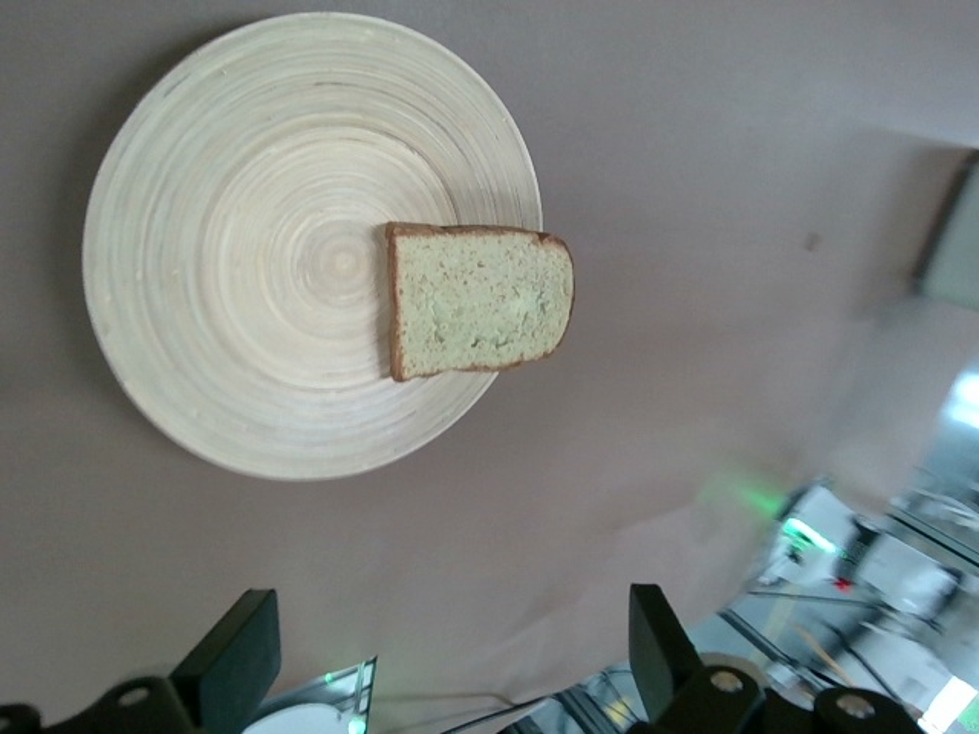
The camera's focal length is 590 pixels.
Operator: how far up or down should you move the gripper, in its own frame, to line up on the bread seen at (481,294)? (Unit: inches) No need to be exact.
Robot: up: 4 inches
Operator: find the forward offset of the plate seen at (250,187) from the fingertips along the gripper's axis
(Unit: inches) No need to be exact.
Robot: about 8 inches
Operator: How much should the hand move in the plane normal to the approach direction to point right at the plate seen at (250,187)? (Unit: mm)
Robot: left: 136 millimetres and up: 156 millimetres
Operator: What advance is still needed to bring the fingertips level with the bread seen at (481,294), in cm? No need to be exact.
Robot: about 28 centimetres
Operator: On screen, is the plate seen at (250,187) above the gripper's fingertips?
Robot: yes
